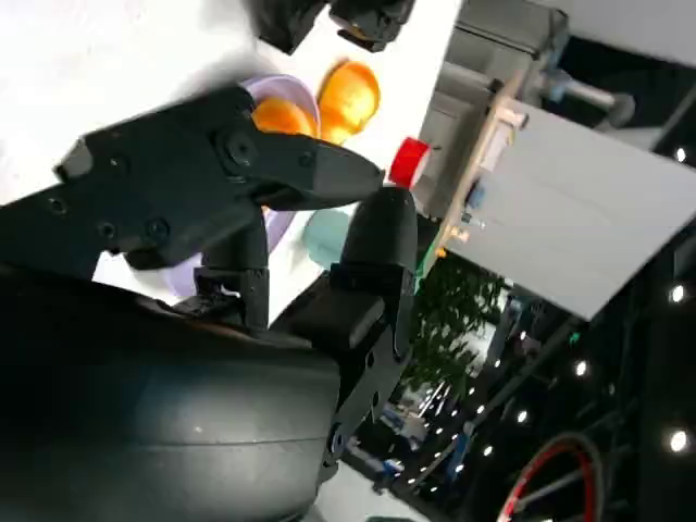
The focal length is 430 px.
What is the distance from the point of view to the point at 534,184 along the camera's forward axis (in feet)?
7.099

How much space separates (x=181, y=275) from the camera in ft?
1.109

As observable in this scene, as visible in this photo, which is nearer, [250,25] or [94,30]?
[94,30]

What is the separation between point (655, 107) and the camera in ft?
6.927

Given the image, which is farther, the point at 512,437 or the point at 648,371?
the point at 512,437

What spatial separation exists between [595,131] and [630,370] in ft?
9.403

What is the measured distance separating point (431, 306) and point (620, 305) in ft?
6.151

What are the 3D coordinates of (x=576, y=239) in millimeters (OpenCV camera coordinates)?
(1218, -134, 2261)

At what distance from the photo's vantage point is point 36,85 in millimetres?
188

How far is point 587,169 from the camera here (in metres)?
2.012

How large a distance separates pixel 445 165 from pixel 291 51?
206.7 centimetres

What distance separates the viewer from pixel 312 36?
0.370 meters

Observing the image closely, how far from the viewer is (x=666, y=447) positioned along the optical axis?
9.911ft

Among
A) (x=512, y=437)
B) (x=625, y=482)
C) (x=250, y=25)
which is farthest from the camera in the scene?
(x=512, y=437)

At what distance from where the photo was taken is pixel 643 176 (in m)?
1.936

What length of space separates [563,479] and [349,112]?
198.84 inches

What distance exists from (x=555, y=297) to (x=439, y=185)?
3.331 ft

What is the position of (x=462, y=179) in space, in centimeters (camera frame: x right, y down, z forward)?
(52.5, -39.1, 195.9)

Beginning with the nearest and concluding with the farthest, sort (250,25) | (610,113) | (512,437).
(250,25) < (610,113) < (512,437)

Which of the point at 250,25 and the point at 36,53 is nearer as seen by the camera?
the point at 36,53

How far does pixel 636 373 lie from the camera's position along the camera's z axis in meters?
3.797

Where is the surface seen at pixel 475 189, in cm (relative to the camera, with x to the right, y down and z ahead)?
(66.3, -39.3, 222.2)

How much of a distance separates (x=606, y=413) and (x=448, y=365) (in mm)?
1507
